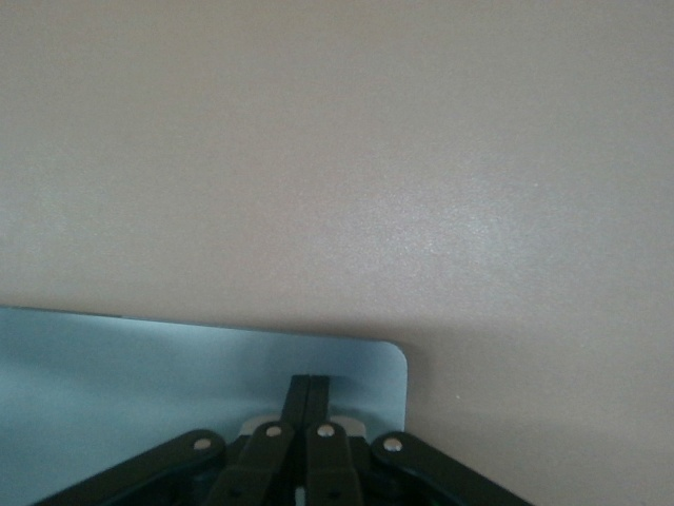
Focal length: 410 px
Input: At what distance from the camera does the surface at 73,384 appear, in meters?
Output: 0.174
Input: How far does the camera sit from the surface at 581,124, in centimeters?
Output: 17.2
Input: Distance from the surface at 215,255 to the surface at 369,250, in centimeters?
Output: 6.9
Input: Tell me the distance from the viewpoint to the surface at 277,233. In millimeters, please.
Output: 181
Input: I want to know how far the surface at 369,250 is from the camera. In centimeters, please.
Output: 17.7
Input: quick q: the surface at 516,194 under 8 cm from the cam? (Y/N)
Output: N
